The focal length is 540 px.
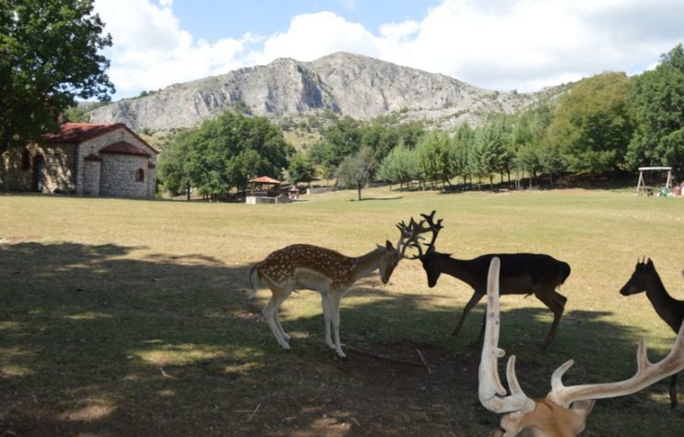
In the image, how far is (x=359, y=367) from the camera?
26.6 feet

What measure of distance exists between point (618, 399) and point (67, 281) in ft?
37.5

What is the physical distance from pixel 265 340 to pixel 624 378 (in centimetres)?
569

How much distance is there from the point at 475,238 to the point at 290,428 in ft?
62.1

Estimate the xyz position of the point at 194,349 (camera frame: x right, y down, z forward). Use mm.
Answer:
(-2251, 2003, 8182)

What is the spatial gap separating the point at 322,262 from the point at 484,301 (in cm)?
661

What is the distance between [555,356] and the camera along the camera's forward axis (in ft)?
29.9

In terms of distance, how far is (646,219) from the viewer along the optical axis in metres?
32.1

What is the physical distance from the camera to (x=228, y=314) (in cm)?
1055

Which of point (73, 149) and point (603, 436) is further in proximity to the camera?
point (73, 149)

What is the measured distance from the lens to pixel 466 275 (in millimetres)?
10303

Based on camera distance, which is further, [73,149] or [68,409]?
[73,149]

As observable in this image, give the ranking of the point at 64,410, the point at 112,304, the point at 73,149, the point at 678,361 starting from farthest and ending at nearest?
the point at 73,149
the point at 112,304
the point at 64,410
the point at 678,361

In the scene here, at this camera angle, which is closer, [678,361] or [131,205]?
[678,361]

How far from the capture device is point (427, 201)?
5880 cm

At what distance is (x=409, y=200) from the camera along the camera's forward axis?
67.4 metres

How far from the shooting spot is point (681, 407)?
7.08 m

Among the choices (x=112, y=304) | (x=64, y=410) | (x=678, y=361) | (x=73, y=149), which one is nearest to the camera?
(x=678, y=361)

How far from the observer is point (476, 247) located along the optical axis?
826 inches

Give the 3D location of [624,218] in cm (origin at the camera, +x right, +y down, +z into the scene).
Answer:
(1743, 3, 3260)

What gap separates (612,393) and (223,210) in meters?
35.3

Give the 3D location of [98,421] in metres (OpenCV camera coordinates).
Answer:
(-2.54, 2.12, 5.60)

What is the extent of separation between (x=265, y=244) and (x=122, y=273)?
709 cm
